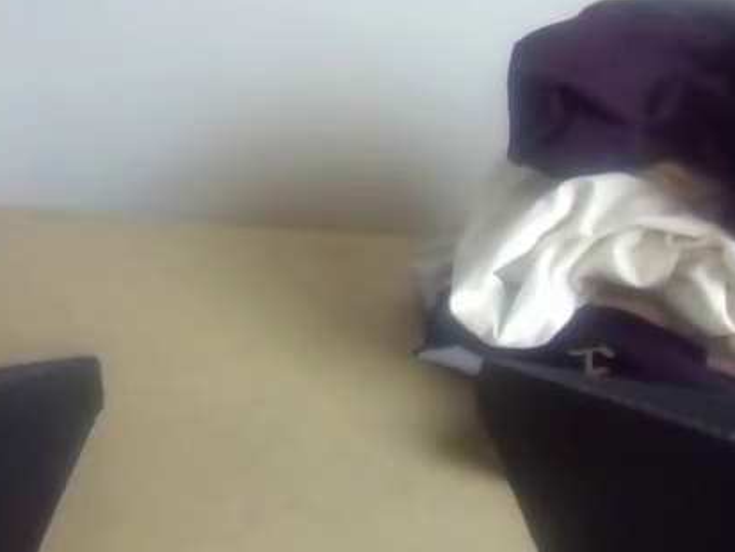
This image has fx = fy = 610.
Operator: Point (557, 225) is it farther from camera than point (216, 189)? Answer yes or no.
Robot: no
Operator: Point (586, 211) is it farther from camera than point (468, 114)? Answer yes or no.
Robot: no
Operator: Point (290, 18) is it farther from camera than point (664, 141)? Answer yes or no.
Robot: yes
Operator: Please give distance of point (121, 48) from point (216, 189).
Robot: 20 centimeters
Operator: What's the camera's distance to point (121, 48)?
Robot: 62 centimeters
